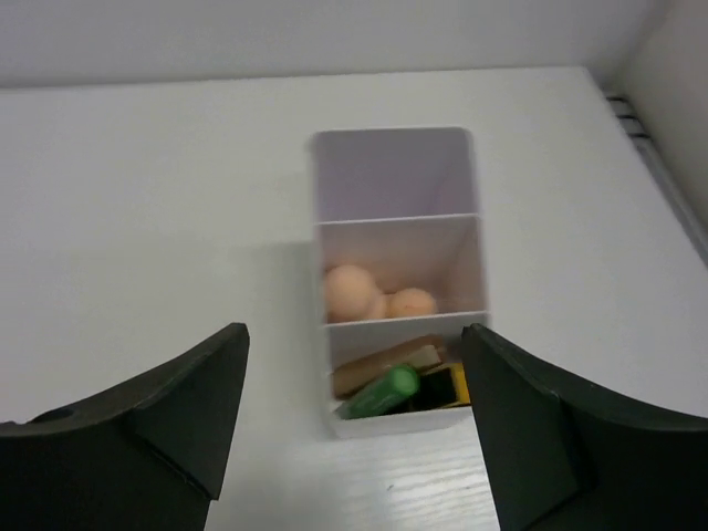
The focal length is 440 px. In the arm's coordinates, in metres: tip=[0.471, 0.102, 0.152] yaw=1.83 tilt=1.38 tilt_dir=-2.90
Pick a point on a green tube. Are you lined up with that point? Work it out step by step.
Green tube: pixel (399, 384)
Going straight down, the gripper lands at: (347, 403)
Gap right in the picture ≈ 0.028 m
Gap up in the picture ≈ 0.008 m
Picture right, in the arm's axes = (cos(yaw), sin(yaw)) = (cos(1.83), sin(1.83)) = (-0.256, 0.967)
Picture up, in the arm's axes = (-sin(yaw), cos(yaw)) = (-0.967, -0.256)
Move = gap right · picture right + gap up · picture up = 0.028 · (-0.256, 0.967) + 0.008 · (-0.967, -0.256) = (-0.015, 0.025) m
Target = tip + move = (0.471, 0.102) + (-0.015, 0.025) = (0.456, 0.127) m
Length of the move = √((-0.015)² + 0.025²) = 0.029 m
Lined up (within 0.02 m)? 0.029 ≥ 0.02, so no
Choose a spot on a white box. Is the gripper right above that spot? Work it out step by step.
White box: pixel (396, 205)
Going straight down, the gripper lands at: (347, 403)
Gap right in the picture ≈ 0.033 m
Gap up in the picture ≈ 0.130 m
Picture right, in the arm's axes = (cos(yaw), sin(yaw)) = (cos(1.83), sin(1.83)) = (-0.256, 0.967)
Picture up, in the arm's axes = (-sin(yaw), cos(yaw)) = (-0.967, -0.256)
Move = gap right · picture right + gap up · picture up = 0.033 · (-0.256, 0.967) + 0.130 · (-0.967, -0.256) = (-0.134, -0.001) m
Target = tip + move = (0.471, 0.102) + (-0.134, -0.001) = (0.337, 0.101) m
Length of the move = √((-0.134)² + (-0.001)²) = 0.134 m
Lined up (within 0.02 m)? 0.134 ≥ 0.02, so no
